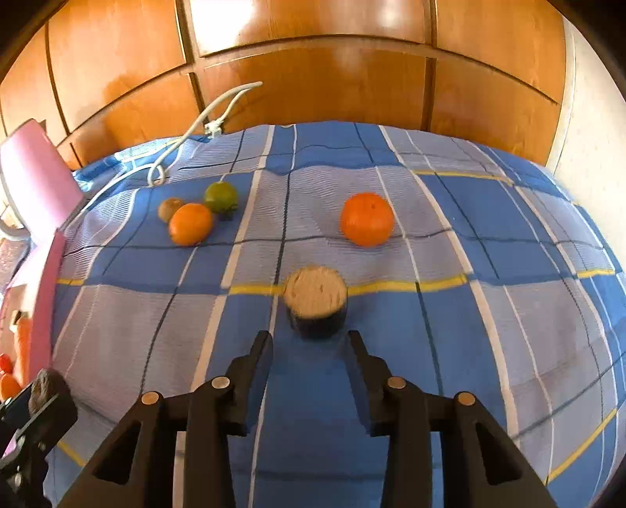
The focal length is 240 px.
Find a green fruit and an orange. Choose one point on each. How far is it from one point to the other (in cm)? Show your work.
Green fruit: pixel (221, 196), depth ≈ 19.4 cm
Orange: pixel (366, 224), depth ≈ 15.5 cm
Offset across the image ≈ 11.9 cm
Depth offset = 19.4 − 15.5 = 3.9 cm
Total distance = √(offset across the image² + depth offset²) = √(11.9² + 3.9²) = 12.5 cm
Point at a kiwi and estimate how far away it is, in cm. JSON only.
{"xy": [170, 208], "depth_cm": 20.4}
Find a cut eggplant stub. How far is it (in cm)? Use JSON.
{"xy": [316, 306], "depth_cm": 11.6}
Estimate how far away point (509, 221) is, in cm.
17.9
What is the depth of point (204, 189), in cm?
23.6
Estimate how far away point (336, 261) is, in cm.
16.4
